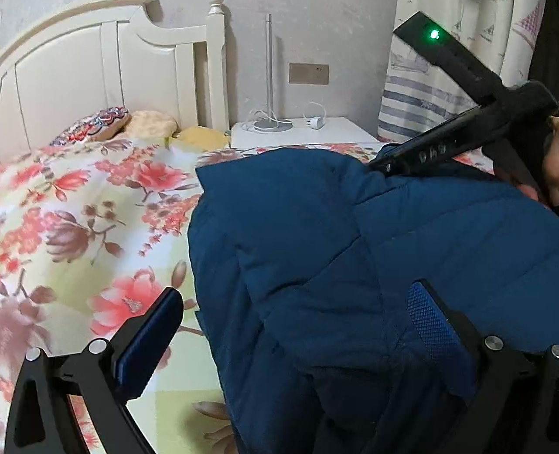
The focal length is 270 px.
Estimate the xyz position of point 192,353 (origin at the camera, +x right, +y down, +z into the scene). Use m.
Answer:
(-0.057, 0.082, 0.155)

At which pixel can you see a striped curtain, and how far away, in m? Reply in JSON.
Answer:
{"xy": [420, 97], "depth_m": 0.765}

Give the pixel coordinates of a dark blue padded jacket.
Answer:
[372,275]

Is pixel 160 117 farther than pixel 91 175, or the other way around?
pixel 160 117

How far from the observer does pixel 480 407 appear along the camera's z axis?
1.55 inches

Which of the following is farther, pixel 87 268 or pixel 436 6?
pixel 436 6

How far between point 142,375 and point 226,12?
1.118m

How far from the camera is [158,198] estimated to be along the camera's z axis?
11.96 inches

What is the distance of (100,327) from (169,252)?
0.099 meters

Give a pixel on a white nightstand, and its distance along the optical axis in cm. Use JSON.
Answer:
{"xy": [306, 133], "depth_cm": 90.8}

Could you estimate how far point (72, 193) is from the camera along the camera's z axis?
0.236 meters

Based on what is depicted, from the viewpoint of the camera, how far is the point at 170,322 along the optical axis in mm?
95

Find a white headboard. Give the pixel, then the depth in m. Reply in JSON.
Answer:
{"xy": [88, 57], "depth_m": 0.719}

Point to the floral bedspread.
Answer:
(53, 232)

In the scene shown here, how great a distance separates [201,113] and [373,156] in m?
0.832

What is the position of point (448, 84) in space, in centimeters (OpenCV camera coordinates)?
(53.1, -44.9, 64.0)

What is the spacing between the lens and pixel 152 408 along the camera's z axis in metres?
0.120

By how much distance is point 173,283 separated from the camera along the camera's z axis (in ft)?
0.668

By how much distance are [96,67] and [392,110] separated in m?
1.182

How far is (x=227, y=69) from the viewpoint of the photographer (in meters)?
0.916

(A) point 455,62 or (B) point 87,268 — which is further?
(B) point 87,268

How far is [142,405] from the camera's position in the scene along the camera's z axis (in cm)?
12.0
